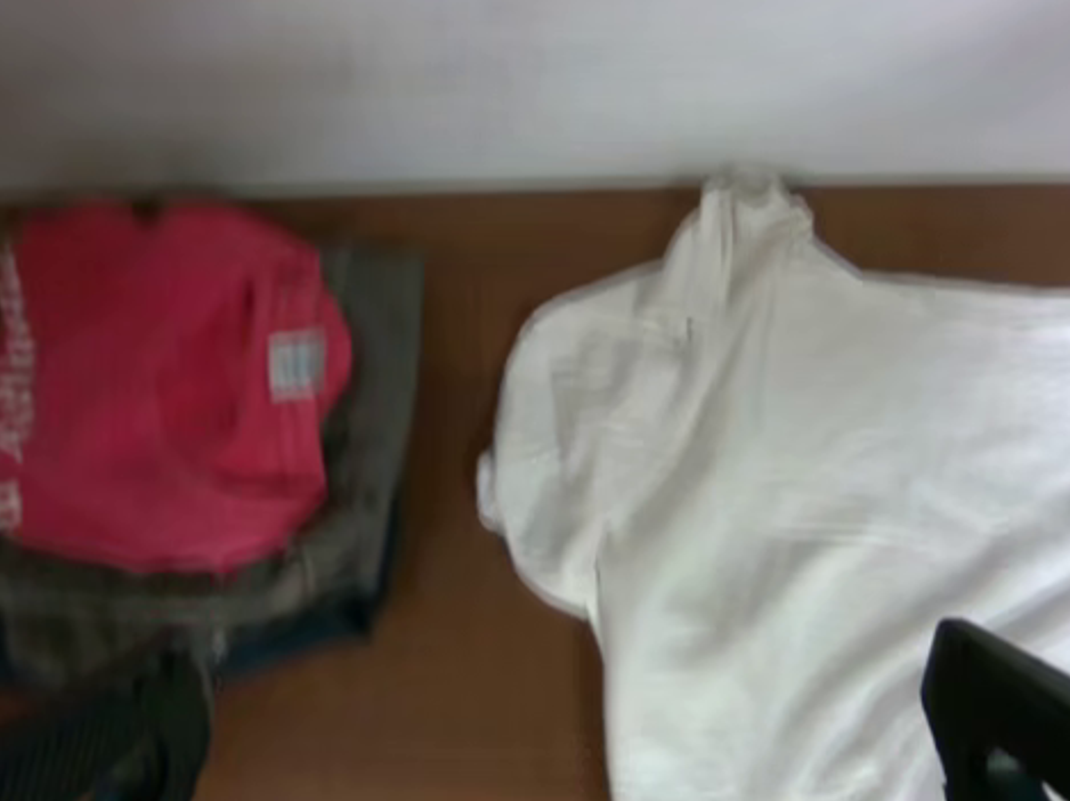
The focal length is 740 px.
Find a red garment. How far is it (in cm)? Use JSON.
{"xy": [172, 350], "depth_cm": 44.5}
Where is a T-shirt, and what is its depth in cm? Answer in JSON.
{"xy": [827, 455], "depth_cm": 49.3}
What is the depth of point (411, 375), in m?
0.49
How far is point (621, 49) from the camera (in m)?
0.44
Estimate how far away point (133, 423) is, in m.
0.43
